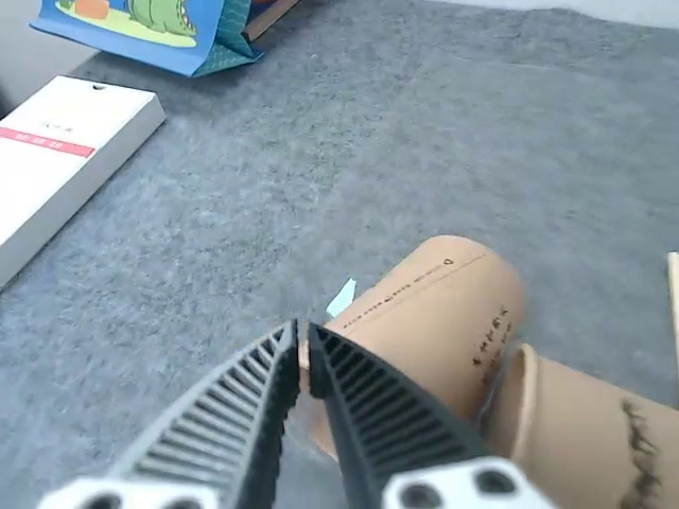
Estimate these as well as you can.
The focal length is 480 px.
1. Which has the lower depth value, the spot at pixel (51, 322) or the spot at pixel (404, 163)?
spot at pixel (51, 322)
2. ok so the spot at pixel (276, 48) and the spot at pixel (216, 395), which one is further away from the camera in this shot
spot at pixel (276, 48)
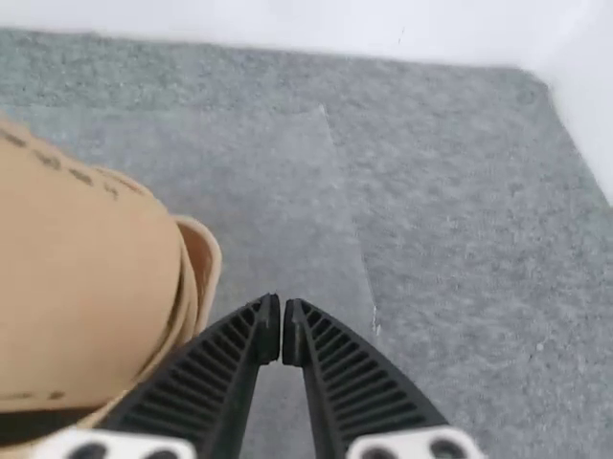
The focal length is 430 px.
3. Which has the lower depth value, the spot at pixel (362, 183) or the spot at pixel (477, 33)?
spot at pixel (362, 183)
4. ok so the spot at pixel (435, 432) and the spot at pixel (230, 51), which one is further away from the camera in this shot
spot at pixel (230, 51)
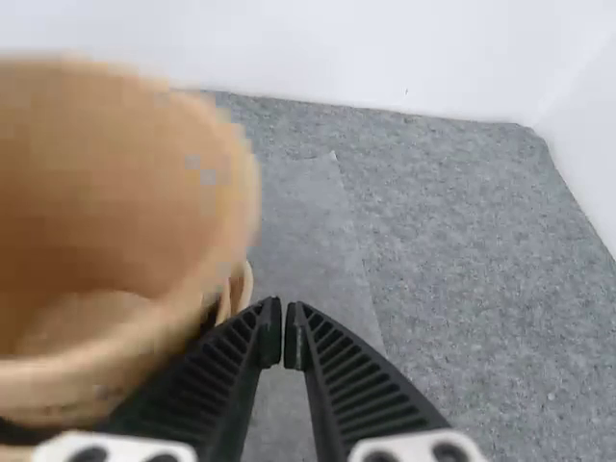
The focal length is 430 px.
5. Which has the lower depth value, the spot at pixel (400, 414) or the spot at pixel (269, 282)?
spot at pixel (400, 414)
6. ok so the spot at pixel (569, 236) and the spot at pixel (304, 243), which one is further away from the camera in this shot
spot at pixel (569, 236)
